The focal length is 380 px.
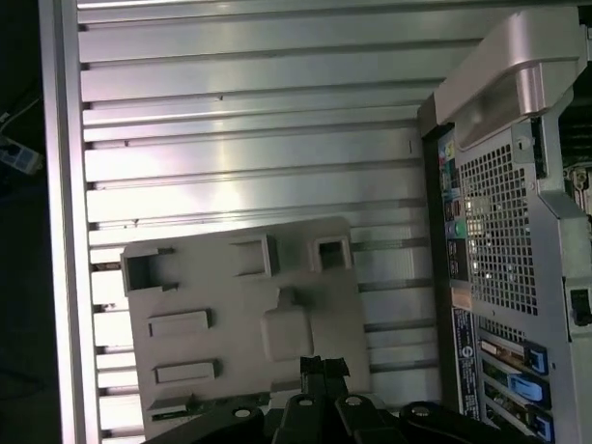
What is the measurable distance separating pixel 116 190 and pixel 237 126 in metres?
0.132

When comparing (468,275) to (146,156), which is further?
(146,156)

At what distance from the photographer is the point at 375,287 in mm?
370

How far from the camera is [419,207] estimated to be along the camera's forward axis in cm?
37.4

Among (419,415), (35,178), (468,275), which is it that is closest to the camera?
(419,415)

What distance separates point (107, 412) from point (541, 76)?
0.439m

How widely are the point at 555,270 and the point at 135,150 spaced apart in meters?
0.357

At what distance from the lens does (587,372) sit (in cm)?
20.1

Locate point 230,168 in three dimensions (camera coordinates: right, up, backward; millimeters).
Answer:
(-64, 52, -374)

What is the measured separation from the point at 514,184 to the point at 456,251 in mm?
105

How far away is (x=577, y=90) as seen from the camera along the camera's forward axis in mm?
338

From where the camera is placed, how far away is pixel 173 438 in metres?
0.093

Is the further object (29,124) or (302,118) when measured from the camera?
(29,124)

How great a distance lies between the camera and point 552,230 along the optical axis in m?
0.209

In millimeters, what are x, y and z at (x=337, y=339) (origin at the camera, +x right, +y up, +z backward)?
(39, -111, -360)

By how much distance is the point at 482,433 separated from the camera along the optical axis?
0.097m

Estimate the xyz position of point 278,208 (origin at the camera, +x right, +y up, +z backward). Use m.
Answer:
(-0.017, 0.014, -0.372)

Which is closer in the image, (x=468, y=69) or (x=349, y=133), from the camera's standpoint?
(x=468, y=69)

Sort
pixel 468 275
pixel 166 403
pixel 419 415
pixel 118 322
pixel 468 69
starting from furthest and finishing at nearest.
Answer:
pixel 118 322 → pixel 166 403 → pixel 468 275 → pixel 468 69 → pixel 419 415

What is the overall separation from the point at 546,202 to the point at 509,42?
0.309 feet

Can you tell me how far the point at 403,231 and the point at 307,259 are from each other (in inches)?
3.86

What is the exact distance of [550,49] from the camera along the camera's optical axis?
0.692 feet

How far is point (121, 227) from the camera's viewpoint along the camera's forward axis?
37.1 cm
